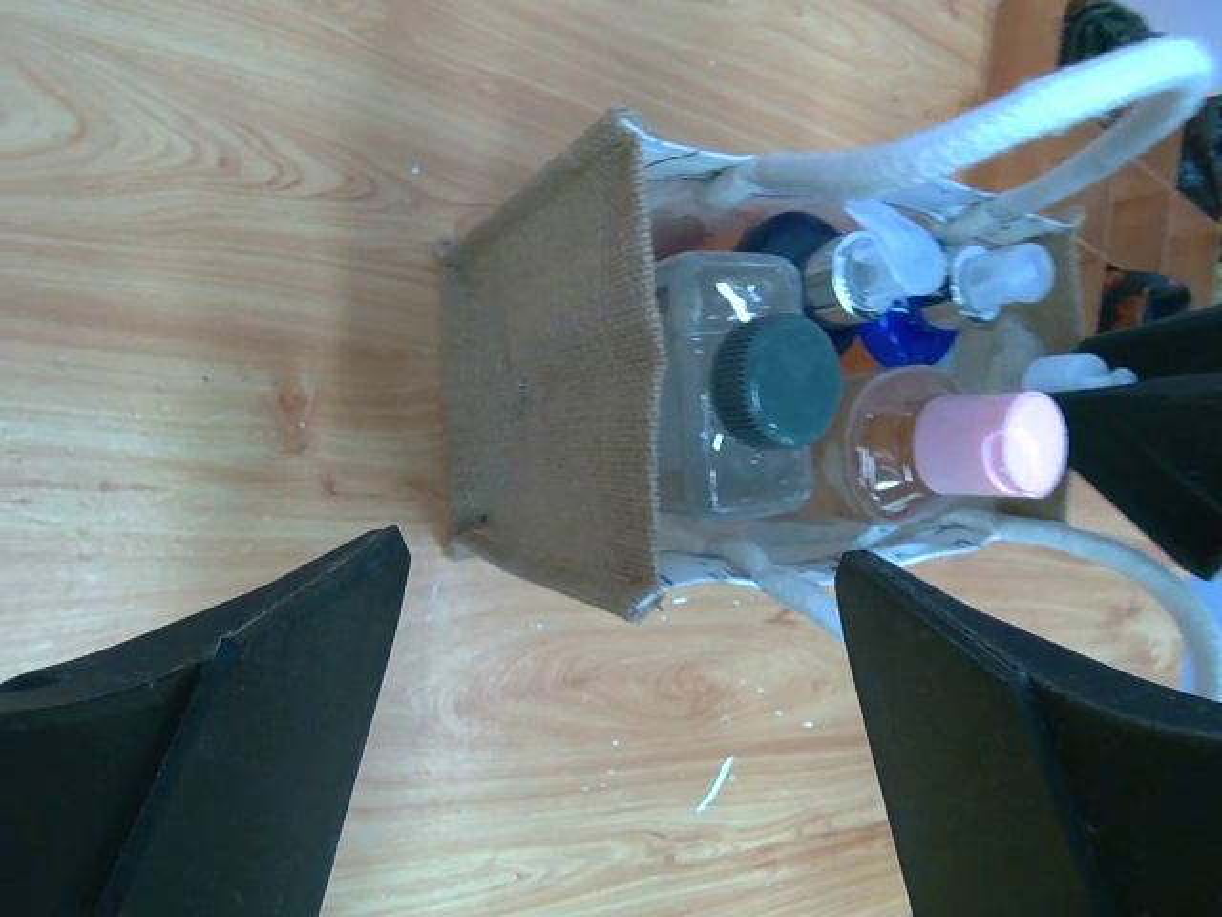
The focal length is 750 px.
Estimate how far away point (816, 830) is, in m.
0.448
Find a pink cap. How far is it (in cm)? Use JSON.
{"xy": [988, 444], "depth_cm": 20.6}
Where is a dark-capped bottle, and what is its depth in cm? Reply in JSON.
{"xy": [778, 377], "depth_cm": 19.0}
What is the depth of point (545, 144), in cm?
35.1
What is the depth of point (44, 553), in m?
0.256
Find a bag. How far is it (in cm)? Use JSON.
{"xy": [554, 362], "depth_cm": 25.2}
